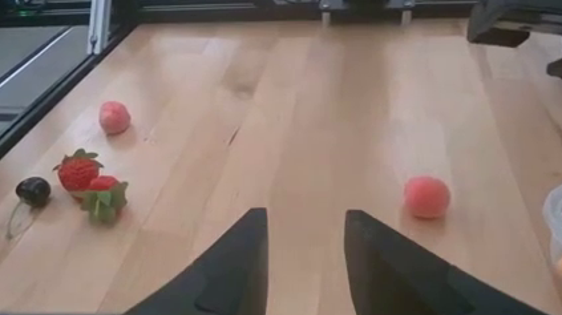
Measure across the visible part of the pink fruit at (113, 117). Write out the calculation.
Physical size ≈ 3.3 cm
Endpoints: (106, 103), (120, 131)
Size in the image = √((120 − 106)² + (131 − 103)²) = 31 px
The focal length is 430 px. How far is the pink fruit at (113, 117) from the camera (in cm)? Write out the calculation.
Depth = focal length × physical size ÷ size in the image = 430 × 3.3 ÷ 31 = 45.8 cm
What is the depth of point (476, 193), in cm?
32.6
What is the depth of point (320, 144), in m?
0.39
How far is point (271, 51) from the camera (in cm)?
55.7
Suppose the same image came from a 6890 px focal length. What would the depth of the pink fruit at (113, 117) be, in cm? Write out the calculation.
Depth = focal length × physical size ÷ size in the image = 6890 × 3.3 ÷ 31 = 733.5 cm
